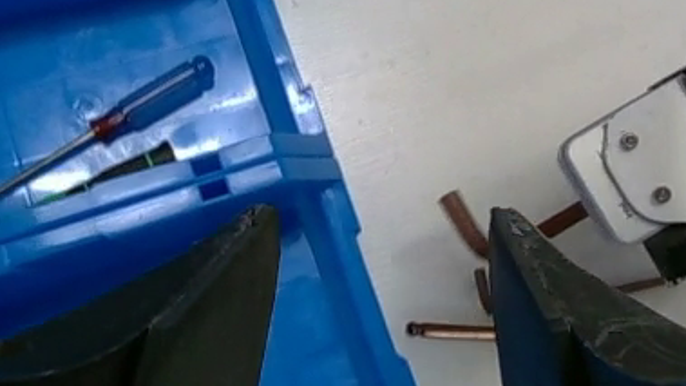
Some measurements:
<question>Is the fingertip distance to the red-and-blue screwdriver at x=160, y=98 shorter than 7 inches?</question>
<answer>No.</answer>
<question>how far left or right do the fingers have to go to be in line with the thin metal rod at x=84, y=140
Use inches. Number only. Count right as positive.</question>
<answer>-7</answer>
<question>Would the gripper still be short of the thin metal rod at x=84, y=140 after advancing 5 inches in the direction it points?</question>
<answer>Yes.</answer>
